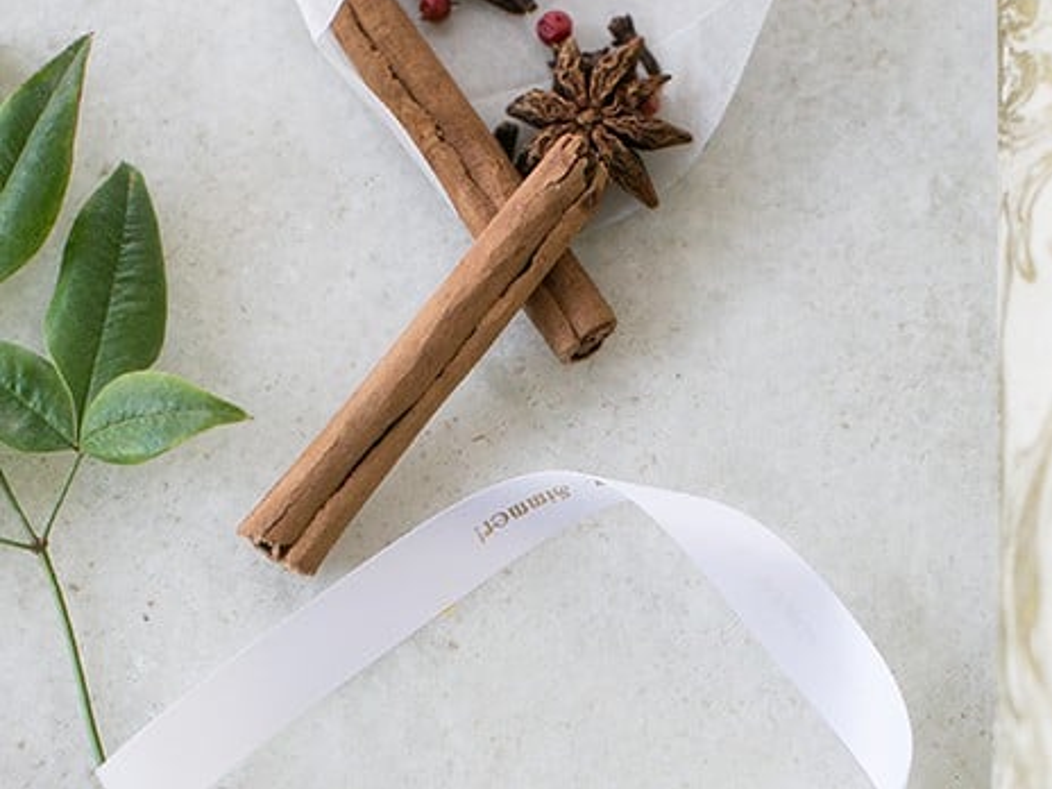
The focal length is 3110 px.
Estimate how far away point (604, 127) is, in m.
0.495
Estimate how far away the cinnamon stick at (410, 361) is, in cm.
48.8
